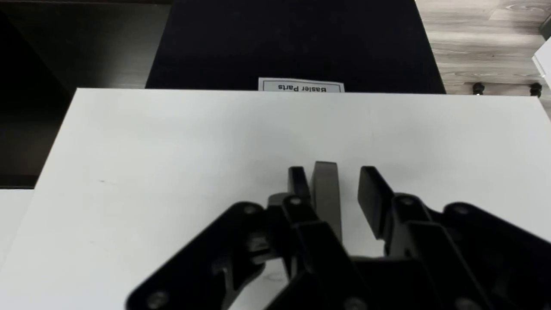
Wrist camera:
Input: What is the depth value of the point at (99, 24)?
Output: 589mm.
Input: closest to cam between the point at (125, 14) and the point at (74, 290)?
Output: The point at (74, 290).
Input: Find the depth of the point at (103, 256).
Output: 181mm.
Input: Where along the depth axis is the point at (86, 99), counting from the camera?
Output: 234mm.
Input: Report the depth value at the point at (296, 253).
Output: 103mm.
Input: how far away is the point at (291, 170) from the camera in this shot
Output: 163mm.
